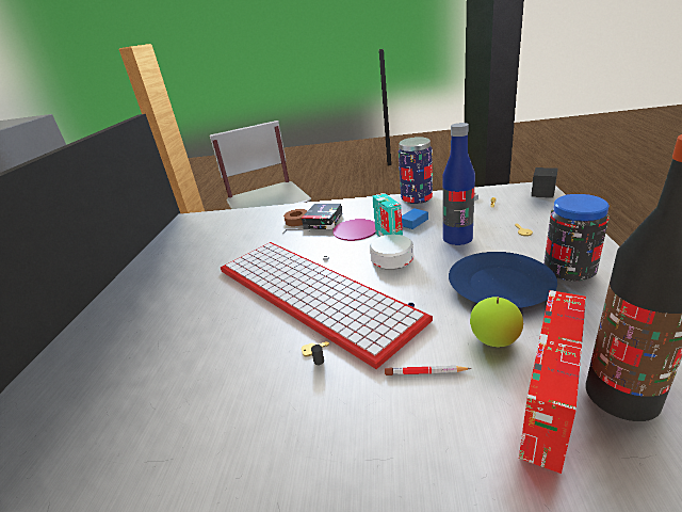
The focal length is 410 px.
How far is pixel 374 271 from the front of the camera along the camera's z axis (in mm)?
784

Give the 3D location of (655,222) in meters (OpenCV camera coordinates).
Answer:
(0.283, -0.030, 0.369)

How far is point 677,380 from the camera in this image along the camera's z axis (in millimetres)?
491

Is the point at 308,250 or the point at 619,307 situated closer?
the point at 619,307

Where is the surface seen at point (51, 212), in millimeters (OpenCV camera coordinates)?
(-522, -78, 741)

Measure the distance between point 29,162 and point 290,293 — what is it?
1.652 feet

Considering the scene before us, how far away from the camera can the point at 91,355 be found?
0.673 meters

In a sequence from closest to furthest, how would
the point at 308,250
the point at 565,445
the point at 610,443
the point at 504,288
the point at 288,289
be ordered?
the point at 565,445 → the point at 610,443 → the point at 504,288 → the point at 288,289 → the point at 308,250

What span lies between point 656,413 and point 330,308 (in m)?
0.433

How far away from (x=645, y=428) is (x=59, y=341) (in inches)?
34.11

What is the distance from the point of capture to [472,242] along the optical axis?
2.723 ft

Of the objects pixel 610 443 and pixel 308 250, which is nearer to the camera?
pixel 610 443

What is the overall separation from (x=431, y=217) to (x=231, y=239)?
0.476m

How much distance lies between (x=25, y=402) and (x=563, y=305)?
29.51 inches

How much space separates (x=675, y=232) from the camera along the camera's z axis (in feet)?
1.175

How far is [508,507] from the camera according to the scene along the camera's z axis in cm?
39.3

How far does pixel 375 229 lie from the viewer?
35.89 inches

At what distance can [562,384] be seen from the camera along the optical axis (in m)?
0.392

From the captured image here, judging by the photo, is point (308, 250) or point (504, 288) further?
point (308, 250)

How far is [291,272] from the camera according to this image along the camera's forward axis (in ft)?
2.580

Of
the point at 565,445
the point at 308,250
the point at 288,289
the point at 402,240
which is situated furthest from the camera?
the point at 308,250

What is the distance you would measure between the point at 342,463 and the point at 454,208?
51.4 centimetres

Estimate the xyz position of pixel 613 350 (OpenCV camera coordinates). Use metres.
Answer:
(0.286, 0.099, 0.431)
